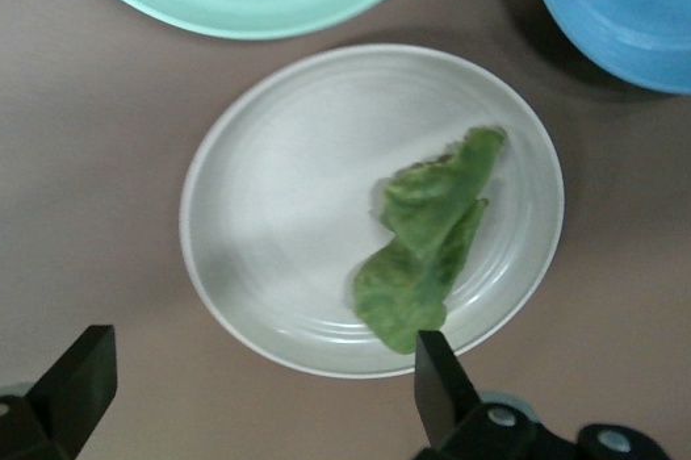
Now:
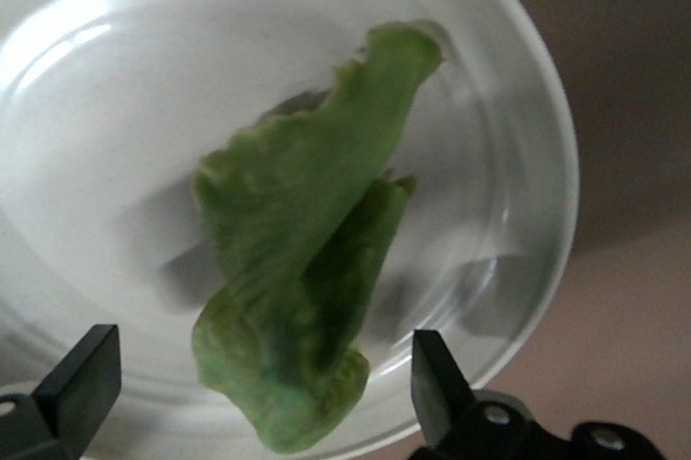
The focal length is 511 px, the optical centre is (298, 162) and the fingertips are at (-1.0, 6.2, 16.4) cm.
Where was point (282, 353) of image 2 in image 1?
[428, 277]
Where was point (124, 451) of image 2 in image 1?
[294, 358]
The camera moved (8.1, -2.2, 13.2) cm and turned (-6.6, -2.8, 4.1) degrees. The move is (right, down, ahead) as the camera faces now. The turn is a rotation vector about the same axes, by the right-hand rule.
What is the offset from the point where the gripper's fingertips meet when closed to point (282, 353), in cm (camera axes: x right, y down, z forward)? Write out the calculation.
Match in image 1: (428, 277)
Lens distortion: small
Corrected for the turn = (428, 277) rotated by (6.6, 2.8, -4.1) degrees = (458, 207)
Disparity in x = 458 - 282 = 176 px
Pixels from centre = 458 - 298 = 160 px
Depth = (focal length * move right - pixels from centre * move ahead) / disparity = (511 * 8.1 - 160 * 13.2) / 176 = (4139.1 - 2112) / 176 = 2027.1 / 176 = 11.5 cm
Right of the camera = (x - centre x) * depth / focal length = (282 - 298) * 11.5 / 511 = -0.4 cm
Down from the camera = (y - centre y) * depth / focal length = (353 - 162) * 11.5 / 511 = 4.3 cm
Offset = (right, down, depth) - fingertips = (-0.4, 4.3, 11.5) - (-1.0, 6.2, 16.4) = (0.6, -1.9, -4.9) cm
Is that point where the fingertips would close? no
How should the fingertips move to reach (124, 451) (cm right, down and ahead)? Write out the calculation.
Match in image 1: (294, 358)
Lens distortion: small
Corrected for the turn = (294, 358) rotated by (6.6, 2.8, -4.1) degrees = (330, 292)
Disparity in x = 330 - 124 = 206 px
Pixels from centre = 330 - 298 = 32 px
Depth = (focal length * move right - pixels from centre * move ahead) / disparity = (511 * 8.1 - 32 * 13.2) / 206 = (4139.1 - 422.4) / 206 = 3716.7 / 206 = 18.0 cm
Right of the camera: about -6.2 cm
Down from the camera: about 10.3 cm
Offset = (right, down, depth) - fingertips = (-6.2, 10.3, 18.0) - (-1.0, 6.2, 16.4) = (-5.2, 4.1, 1.6) cm
Is that point where the fingertips would close? no
